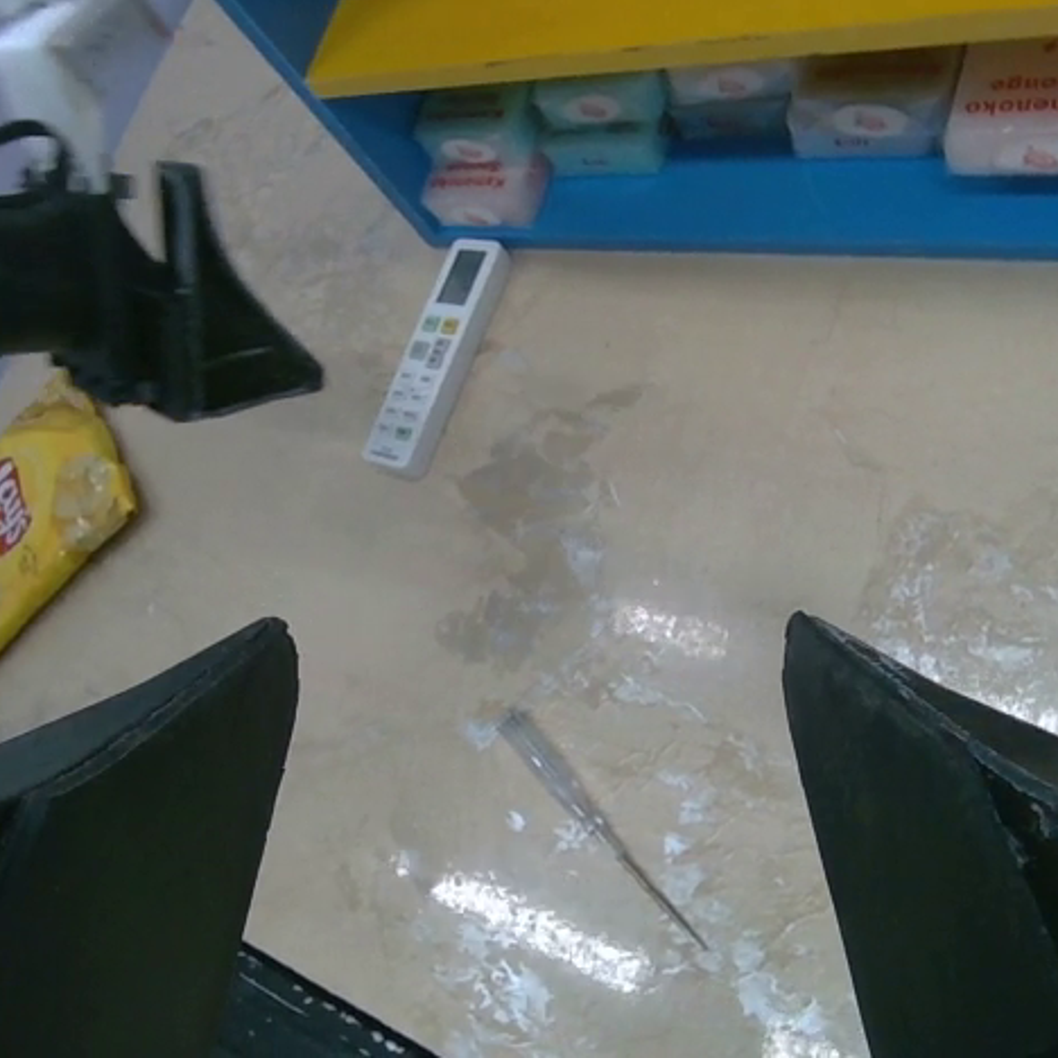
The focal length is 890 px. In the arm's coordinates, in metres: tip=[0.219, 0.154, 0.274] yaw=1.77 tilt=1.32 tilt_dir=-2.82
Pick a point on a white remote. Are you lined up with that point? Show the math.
White remote: at (460, 310)
Where the gripper would land if lowered straight down: (814, 803)
Offset right in the image ≈ -0.165 m
Offset up in the image ≈ 0.280 m
Image right, in the arm's axes = (cos(yaw), sin(yaw)) = (cos(1.77), sin(1.77)) = (-0.198, 0.980)
Image up, in the arm's axes = (-sin(yaw), cos(yaw)) = (-0.980, -0.198)
Move = offset right * image right + offset up * image up = -0.165 * (-0.198, 0.980) + 0.280 * (-0.980, -0.198) = (-0.242, -0.217) m
Goal = tip + move = (0.219, 0.154) + (-0.242, -0.217) = (-0.023, -0.063) m
Distance to move = sqrt((-0.242)^2 + (-0.217)^2) = 0.325 m
Lined up (within 0.02 m)? 0.325 >= 0.02, so no
